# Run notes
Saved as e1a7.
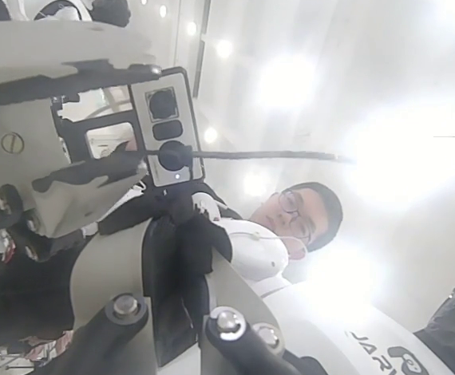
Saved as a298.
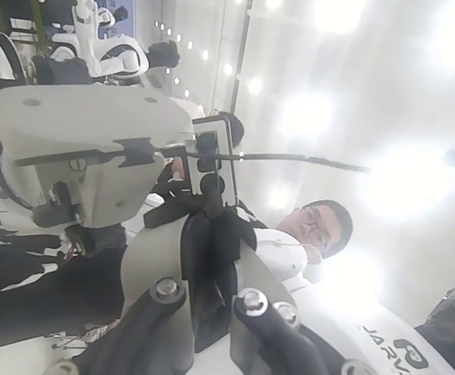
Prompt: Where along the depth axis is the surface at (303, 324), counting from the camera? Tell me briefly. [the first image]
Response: Looks like 0.33 meters.

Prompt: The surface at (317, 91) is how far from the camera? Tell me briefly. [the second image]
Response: Looks like 4.68 meters.

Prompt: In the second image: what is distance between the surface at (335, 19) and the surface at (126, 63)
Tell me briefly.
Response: Close to 3.37 meters.

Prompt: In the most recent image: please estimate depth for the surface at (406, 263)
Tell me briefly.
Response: It's 3.63 meters away.

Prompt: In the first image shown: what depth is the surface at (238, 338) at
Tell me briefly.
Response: Depth: 0.08 meters.

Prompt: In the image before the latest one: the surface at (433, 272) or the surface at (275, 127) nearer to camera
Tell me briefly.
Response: The surface at (433, 272) is nearer the lens.

